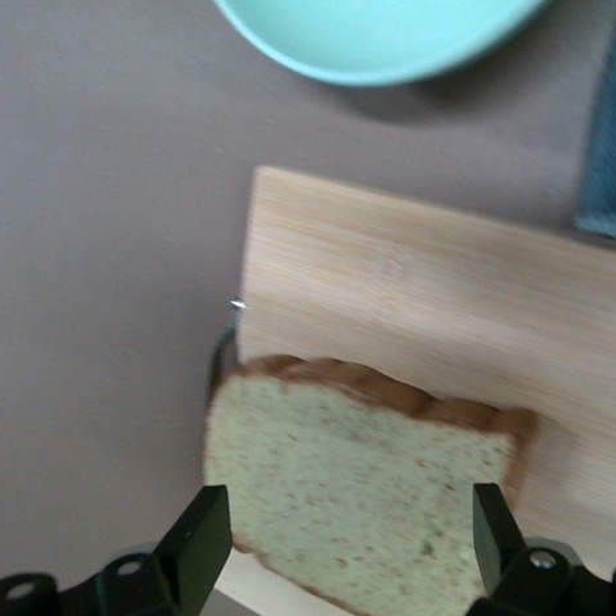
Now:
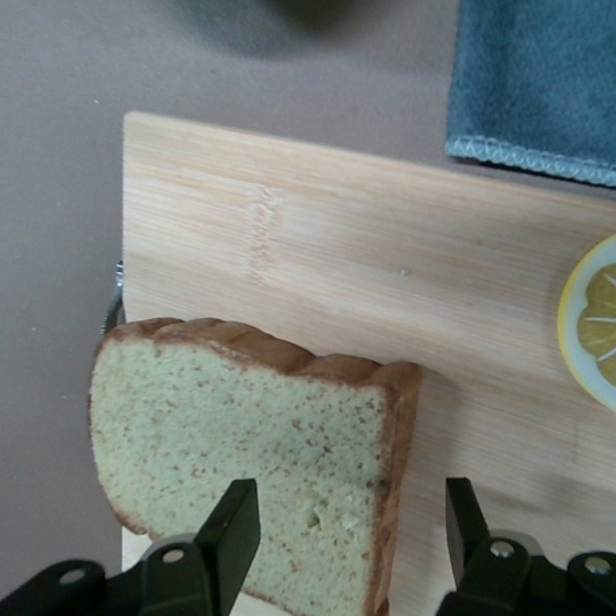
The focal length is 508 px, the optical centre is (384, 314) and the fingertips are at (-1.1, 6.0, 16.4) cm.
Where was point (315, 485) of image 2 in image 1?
[434, 518]
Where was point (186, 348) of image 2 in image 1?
[314, 388]
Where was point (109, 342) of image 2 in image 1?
[232, 376]
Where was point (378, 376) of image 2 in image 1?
[506, 424]
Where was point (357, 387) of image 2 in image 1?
[486, 434]
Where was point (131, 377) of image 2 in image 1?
[253, 410]
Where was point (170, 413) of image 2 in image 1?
[291, 446]
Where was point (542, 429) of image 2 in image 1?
out of view
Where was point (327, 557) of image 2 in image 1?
[438, 583]
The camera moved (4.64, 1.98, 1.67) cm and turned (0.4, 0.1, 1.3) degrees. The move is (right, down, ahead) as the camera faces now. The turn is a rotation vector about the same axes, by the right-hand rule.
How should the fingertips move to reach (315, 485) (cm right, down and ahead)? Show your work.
In image 1: (434, 518)
Lens distortion: small
Corrected for the turn = (434, 518) rotated by (-0.4, -0.1, -1.3) degrees = (438, 521)
Shift in x = 438 - 315 = 123 px
Pixels from centre = 438 - 384 = 54 px
Depth = (focal length · move right - pixels from centre · move ahead) / shift = (508 · 4.64 - 54 · 1.67) / 123 = (2357.12 - 90.18) / 123 = 2266.94 / 123 = 18.4 cm
Right of the camera = (x - centre x) · depth / focal length = (315 - 384) · 18.4 / 508 = -2.5 cm
Down from the camera = (y - centre y) · depth / focal length = (485 - 314) · 18.4 / 508 = 6.2 cm
From the fingertips = (right, down, depth) - fingertips = (-2.5, 6.2, 18.4) - (-1.1, 6.0, 16.4) = (-1.4, 0.2, 2.0) cm
Between the fingers? no
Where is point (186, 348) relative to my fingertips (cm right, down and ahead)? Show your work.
In image 1: (314, 388)
Lens distortion: small
Corrected for the turn = (314, 388) rotated by (-0.4, -0.1, -1.3) degrees = (315, 393)
Shift in x = 315 - 186 = 129 px
Pixels from centre = 315 - 384 = -69 px
Depth = (focal length · move right - pixels from centre · move ahead) / shift = (508 · 4.64 - (-69) · 1.67) / 129 = (2357.12 - (-115.23)) / 129 = 2472.35 / 129 = 19.2 cm
Right of the camera = (x - centre x) · depth / focal length = (186 - 384) · 19.2 / 508 = -7.5 cm
Down from the camera = (y - centre y) · depth / focal length = (348 - 314) · 19.2 / 508 = 1.3 cm
From the fingertips = (right, down, depth) - fingertips = (-7.5, 1.3, 19.2) - (-1.1, 6.0, 16.4) = (-6.4, -4.7, 2.8) cm
Between the fingers? no
